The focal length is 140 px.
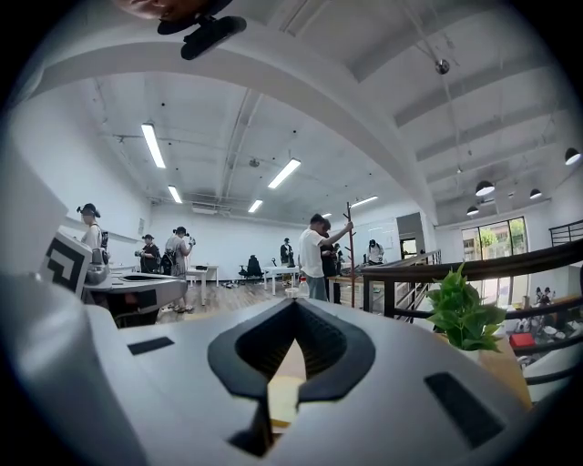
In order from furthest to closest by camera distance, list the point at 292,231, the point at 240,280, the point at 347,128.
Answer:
the point at 292,231
the point at 240,280
the point at 347,128

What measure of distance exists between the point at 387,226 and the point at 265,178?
492.0 centimetres

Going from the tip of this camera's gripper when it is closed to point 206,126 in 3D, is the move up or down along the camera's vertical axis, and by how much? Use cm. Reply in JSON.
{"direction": "up", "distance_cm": 215.0}

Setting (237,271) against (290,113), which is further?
(237,271)

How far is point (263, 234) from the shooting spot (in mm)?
6643

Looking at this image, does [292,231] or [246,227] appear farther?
[292,231]

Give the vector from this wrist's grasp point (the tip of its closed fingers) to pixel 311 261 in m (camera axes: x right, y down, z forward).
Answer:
(0.231, 0.339, 1.668)

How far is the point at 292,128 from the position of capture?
8.505ft

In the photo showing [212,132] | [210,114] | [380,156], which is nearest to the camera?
[380,156]

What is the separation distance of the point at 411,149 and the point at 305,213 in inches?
224.52

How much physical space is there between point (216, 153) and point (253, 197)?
9.826 feet

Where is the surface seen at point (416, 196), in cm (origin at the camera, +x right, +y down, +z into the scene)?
(259.0, -75.3, 230.2)

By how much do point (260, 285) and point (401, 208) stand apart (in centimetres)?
626.5

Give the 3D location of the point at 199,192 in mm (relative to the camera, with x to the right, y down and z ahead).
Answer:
(-3605, -1495, 4547)

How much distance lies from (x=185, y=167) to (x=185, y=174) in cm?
38.2

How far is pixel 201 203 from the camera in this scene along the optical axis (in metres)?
4.728

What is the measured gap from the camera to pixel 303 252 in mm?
1858

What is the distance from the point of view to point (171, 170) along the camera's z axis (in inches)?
121.73

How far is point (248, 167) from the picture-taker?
12.513 feet

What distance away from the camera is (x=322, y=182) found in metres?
4.838

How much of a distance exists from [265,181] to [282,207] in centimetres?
252.3

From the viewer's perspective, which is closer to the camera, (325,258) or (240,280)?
(325,258)

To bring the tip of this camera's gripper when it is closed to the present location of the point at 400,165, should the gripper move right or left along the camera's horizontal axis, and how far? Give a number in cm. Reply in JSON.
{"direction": "right", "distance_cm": 140.6}

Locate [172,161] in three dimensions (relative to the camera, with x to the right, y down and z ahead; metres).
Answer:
(-3.279, -1.902, 2.779)

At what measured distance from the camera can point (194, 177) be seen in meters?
3.679

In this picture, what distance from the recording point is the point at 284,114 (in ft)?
7.270

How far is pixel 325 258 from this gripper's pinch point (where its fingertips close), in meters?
2.166
